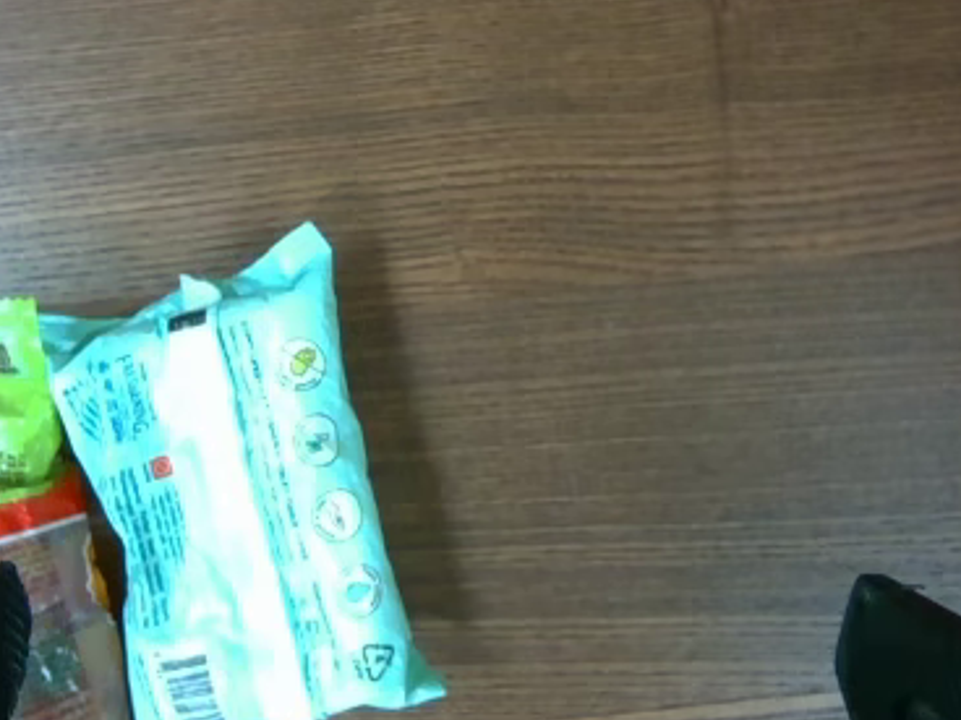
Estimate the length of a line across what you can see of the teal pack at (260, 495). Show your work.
True size ≈ 6.4 cm
Edges: (119, 532), (364, 468)
Size in the image = √((364 − 119)² + (532 − 468)²) = 253 px
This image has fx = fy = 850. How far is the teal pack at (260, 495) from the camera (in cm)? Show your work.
Depth = focal length × true size ÷ size in the image = 850 × 6.4 ÷ 253 = 21.5 cm
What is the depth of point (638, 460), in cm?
23.3
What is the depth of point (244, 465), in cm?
20.6
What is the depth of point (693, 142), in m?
0.233
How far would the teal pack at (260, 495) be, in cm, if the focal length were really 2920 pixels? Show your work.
Depth = focal length × true size ÷ size in the image = 2920 × 6.4 ÷ 253 = 73.9 cm
